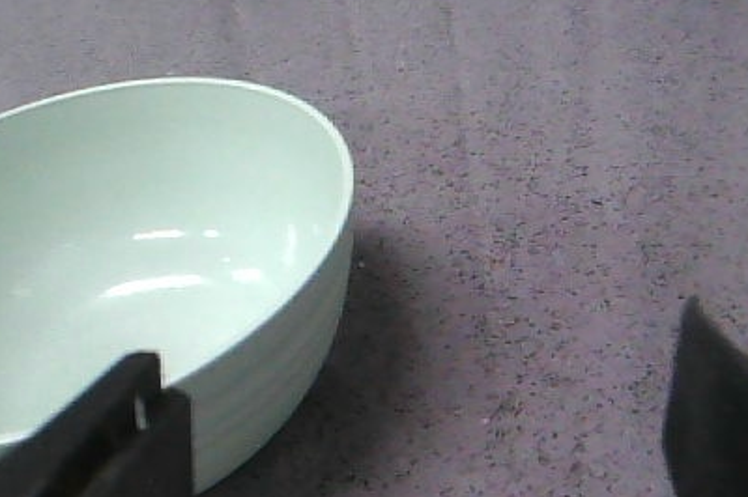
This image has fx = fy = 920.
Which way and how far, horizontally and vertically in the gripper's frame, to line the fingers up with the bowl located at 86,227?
14.5 centimetres to the left; 10.1 centimetres down
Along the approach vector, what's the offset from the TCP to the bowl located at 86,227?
27.3 centimetres
